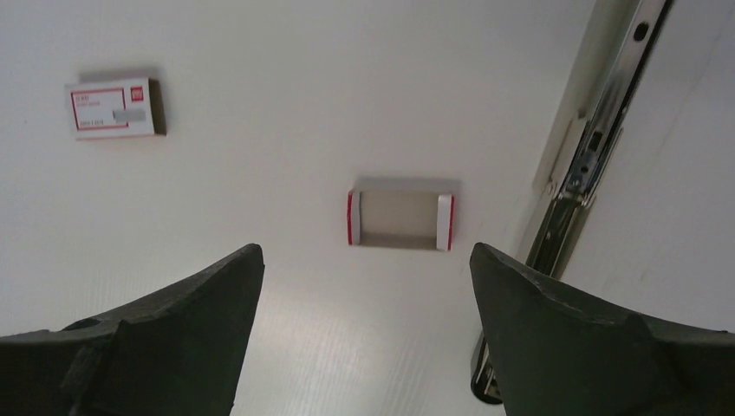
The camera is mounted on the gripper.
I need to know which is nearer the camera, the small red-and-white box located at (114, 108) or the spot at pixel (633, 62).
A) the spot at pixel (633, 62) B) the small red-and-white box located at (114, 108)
A)
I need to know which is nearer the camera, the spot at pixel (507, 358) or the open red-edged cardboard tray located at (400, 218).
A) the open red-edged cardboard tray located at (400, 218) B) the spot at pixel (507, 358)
B)
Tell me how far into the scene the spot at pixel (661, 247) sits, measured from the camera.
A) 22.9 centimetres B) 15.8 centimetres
A)
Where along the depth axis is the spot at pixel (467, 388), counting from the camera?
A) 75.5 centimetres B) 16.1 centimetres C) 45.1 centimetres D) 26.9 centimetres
D)
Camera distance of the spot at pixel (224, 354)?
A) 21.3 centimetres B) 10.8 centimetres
B)
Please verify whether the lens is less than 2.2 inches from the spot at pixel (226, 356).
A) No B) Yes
A)
